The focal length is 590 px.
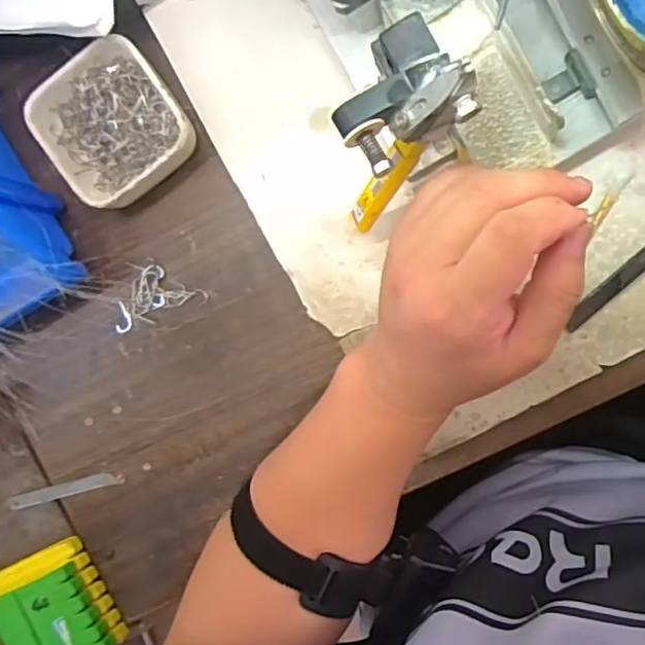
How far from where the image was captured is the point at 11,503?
1.431ft

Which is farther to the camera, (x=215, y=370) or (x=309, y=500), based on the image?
(x=215, y=370)

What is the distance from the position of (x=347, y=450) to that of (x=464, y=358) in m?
0.093

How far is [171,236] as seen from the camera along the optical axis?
410mm

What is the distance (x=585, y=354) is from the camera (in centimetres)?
35.2

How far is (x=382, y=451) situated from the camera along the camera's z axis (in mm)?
307

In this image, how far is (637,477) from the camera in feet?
1.281

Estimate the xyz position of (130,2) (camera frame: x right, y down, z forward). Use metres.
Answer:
(-0.114, -0.194, 0.385)

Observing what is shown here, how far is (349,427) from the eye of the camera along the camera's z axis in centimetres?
30.5

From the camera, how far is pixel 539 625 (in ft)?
0.961

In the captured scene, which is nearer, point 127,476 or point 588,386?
point 588,386

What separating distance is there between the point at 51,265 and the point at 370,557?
25.1 cm

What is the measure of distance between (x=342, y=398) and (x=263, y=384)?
3.94 inches

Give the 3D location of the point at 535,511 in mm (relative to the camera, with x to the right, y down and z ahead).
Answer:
(140, 125, 367)

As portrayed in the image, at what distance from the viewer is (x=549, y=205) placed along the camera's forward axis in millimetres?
219

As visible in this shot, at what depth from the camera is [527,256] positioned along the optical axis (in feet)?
0.710

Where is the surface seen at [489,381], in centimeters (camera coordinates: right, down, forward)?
(7.9, 2.8, 26.7)

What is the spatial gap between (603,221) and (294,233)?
195 millimetres

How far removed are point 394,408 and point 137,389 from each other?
0.202 metres

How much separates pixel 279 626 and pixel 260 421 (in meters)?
0.125

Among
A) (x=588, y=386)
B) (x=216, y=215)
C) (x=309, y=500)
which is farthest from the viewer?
(x=216, y=215)

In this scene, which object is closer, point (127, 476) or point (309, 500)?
point (309, 500)

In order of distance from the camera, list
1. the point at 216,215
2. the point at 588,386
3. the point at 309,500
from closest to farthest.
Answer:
the point at 309,500
the point at 588,386
the point at 216,215
